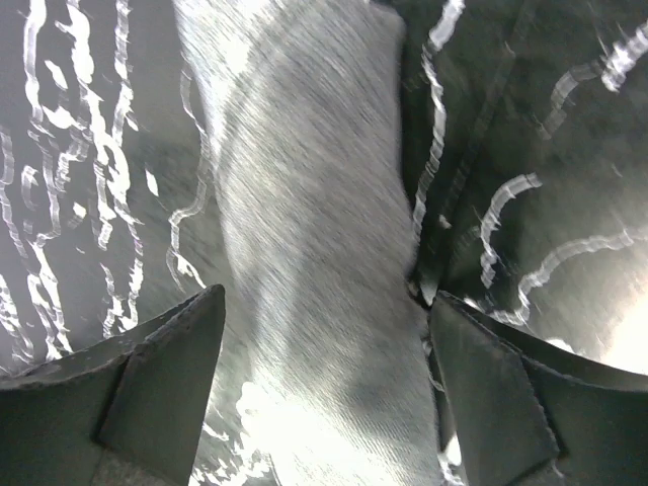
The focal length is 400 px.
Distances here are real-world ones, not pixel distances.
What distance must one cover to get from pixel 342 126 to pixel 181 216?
0.10 metres

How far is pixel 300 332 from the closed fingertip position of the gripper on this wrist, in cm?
3.0

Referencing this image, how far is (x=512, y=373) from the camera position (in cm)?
8.3

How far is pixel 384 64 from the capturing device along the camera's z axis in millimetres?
126

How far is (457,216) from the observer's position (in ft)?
0.45

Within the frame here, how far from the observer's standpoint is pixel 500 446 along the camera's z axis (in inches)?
3.53

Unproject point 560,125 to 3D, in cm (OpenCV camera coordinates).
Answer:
(6.9, -3.6, 11.7)

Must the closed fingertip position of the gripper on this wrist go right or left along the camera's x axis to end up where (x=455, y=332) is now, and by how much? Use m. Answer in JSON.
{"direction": "right", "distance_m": 0.041}

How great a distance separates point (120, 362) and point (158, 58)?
133mm

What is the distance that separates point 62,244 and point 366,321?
0.623 ft

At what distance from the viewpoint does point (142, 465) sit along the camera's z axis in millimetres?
87

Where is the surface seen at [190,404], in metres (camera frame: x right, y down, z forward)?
(-0.040, 0.046, 0.116)

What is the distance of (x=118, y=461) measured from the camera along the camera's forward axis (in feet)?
0.26

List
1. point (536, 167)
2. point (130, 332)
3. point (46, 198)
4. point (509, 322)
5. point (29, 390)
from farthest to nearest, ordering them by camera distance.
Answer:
point (46, 198), point (509, 322), point (536, 167), point (130, 332), point (29, 390)

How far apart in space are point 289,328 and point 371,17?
12.3 centimetres

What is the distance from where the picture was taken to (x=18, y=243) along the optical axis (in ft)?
0.82

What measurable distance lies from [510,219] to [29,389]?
0.13 metres

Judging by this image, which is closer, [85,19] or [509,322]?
[509,322]

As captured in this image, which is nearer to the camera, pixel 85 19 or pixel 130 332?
pixel 130 332

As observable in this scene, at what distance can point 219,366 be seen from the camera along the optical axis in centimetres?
21.4

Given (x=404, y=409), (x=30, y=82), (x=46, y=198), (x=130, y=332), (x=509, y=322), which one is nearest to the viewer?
(x=130, y=332)

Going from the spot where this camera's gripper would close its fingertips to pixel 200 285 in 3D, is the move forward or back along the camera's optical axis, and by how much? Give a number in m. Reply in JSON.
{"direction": "forward", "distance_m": 0.049}

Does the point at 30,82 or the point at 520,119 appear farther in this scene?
the point at 30,82

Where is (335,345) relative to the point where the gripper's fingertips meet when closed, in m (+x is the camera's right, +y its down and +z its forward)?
(0.005, 0.021, 0.015)

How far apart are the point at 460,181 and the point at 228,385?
0.16m

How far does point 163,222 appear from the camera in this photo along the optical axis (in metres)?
0.19

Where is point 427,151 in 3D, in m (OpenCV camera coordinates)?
(0.034, -0.033, 0.134)
